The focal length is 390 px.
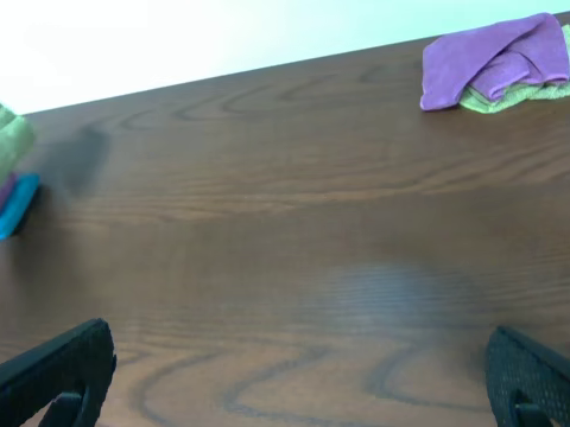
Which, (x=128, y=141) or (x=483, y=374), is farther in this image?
(x=128, y=141)

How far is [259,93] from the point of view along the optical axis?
0.674 m

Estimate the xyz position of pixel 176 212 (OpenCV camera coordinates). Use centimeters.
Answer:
(-15.1, -0.1, 54.2)

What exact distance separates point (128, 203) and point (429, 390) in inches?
18.49

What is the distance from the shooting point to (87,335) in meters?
0.086

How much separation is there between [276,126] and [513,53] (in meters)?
0.335

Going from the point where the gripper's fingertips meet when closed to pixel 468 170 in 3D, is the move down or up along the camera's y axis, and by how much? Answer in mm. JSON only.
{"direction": "up", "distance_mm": 87}

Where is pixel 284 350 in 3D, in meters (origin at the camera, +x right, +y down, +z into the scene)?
(0.000, 0.135, 0.380)

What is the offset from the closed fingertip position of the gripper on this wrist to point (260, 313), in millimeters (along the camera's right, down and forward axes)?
(-28, 72, 317)

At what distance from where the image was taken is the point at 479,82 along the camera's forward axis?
1.581 feet

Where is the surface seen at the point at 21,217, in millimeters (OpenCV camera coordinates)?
(-421, 7, 625)

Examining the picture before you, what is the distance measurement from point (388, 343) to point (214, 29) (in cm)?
60.2

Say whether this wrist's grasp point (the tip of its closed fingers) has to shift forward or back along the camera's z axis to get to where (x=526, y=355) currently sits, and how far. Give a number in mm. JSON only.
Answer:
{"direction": "back", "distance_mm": 18}

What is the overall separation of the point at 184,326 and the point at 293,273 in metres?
0.133

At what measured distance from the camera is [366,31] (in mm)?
662

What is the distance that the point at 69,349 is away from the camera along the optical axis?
0.261 feet

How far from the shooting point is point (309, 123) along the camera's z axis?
0.585 metres

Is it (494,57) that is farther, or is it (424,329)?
(494,57)

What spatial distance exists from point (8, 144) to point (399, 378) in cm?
53.5

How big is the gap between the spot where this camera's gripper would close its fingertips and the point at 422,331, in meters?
0.300

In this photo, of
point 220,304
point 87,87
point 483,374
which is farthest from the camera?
point 87,87

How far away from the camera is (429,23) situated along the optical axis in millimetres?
639

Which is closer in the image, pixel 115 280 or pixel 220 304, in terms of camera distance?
pixel 220 304

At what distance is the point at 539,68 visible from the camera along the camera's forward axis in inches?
18.13

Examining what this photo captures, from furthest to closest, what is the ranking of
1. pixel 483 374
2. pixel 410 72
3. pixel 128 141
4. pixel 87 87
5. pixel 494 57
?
1. pixel 87 87
2. pixel 128 141
3. pixel 410 72
4. pixel 494 57
5. pixel 483 374

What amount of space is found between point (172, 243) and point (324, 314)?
0.749 ft

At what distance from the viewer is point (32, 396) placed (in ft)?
0.228
